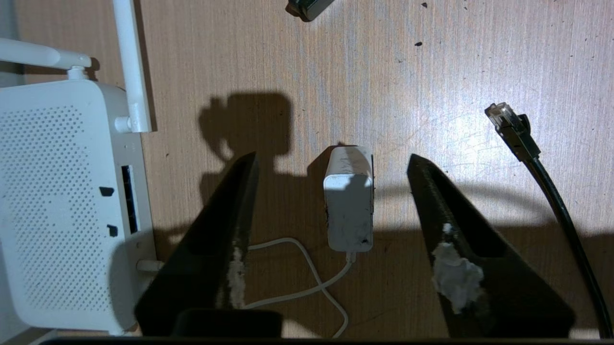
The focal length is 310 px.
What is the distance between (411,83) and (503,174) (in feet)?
0.29

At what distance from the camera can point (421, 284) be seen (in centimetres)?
23.7

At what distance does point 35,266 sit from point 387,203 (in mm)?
293

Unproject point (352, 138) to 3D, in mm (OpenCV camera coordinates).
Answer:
(32, -27, 225)

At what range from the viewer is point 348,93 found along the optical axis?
221mm

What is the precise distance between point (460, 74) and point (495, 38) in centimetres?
3.1

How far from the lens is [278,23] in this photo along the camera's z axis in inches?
8.78

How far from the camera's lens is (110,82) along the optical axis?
259mm

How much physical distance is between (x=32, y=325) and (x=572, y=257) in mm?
434

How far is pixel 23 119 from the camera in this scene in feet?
0.78

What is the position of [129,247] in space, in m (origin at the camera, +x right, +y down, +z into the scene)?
(-0.141, 0.056, 0.246)

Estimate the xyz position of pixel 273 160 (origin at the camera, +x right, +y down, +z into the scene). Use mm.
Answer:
(-26, -12, 238)

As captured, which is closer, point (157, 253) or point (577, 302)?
point (577, 302)

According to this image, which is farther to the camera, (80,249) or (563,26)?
(80,249)

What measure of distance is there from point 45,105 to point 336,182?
0.738ft

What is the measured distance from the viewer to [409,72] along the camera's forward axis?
0.21m

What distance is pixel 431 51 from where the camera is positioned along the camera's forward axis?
8.25 inches

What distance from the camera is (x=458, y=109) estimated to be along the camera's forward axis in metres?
0.21

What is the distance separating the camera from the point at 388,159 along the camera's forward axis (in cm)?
22.5

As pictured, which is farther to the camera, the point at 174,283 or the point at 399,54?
the point at 399,54

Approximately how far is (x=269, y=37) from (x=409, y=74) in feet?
0.34

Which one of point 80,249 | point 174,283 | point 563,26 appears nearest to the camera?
point 174,283

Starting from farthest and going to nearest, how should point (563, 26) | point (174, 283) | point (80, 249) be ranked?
point (80, 249)
point (563, 26)
point (174, 283)
